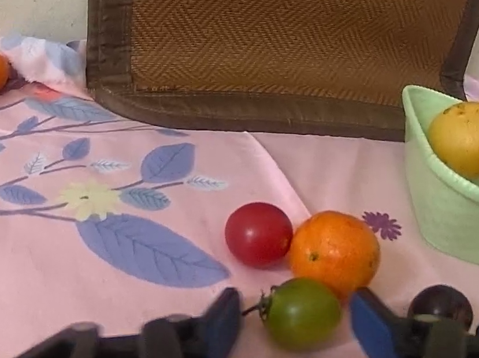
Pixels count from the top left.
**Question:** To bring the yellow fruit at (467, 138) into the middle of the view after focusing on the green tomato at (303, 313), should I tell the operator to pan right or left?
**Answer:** right

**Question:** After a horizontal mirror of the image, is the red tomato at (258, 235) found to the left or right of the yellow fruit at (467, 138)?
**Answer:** right

